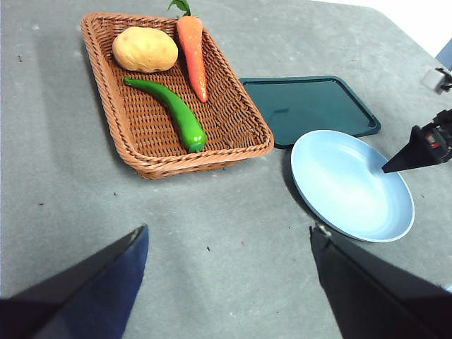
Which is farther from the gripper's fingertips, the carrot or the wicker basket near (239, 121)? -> carrot
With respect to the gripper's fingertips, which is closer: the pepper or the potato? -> pepper
